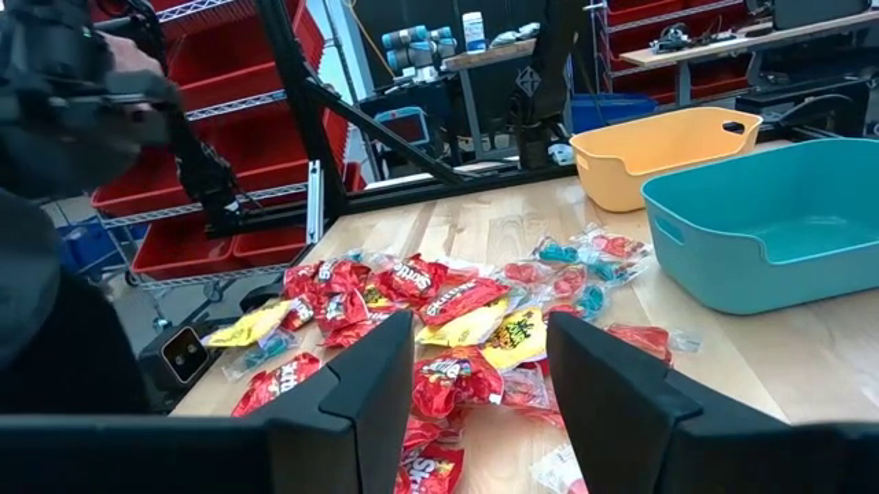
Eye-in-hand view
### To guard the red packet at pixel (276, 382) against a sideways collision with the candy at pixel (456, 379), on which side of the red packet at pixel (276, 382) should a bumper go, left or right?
right

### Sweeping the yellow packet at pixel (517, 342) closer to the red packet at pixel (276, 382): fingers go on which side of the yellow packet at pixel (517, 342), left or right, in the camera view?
right

